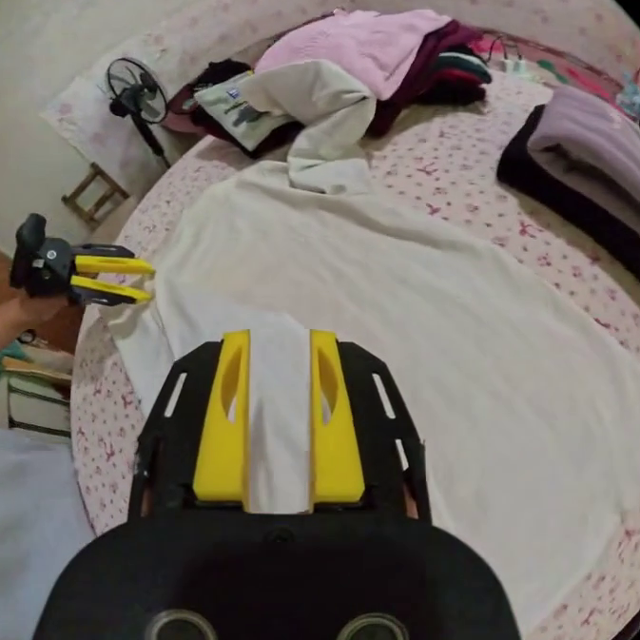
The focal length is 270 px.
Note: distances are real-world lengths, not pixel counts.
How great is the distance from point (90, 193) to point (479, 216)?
1.708 m

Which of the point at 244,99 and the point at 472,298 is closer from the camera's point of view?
the point at 472,298

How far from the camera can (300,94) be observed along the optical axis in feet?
0.989

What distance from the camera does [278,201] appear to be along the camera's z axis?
33.7 cm

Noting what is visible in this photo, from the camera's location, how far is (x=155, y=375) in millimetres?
269

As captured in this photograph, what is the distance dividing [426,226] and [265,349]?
0.201 metres

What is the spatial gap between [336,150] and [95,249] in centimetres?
35.1

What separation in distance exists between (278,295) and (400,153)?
0.884 ft

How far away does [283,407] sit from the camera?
217 millimetres

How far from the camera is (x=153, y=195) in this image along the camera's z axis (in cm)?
50.3

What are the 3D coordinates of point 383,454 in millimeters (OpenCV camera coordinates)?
(19, 37, 69)

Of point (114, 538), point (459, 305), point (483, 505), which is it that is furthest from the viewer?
point (459, 305)

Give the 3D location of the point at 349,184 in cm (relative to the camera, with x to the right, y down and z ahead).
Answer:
(3.8, -15.6, 29.0)

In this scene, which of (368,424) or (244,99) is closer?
(368,424)

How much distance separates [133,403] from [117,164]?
1.513m

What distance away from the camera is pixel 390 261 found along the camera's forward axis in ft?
0.847

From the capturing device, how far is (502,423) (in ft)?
0.559

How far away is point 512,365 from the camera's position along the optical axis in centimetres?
18.8

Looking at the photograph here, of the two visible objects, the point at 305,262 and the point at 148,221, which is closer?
the point at 305,262

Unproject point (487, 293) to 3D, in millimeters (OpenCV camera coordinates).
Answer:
(154, -25, 222)

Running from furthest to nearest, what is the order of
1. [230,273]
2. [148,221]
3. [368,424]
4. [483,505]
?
[148,221]
[230,273]
[483,505]
[368,424]

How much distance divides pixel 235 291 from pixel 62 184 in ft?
5.010

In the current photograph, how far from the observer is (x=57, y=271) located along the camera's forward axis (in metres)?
0.211
